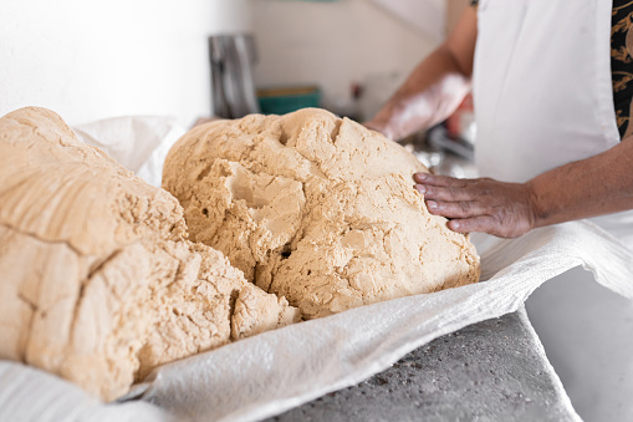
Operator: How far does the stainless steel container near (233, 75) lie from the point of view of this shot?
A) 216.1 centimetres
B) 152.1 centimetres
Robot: A)
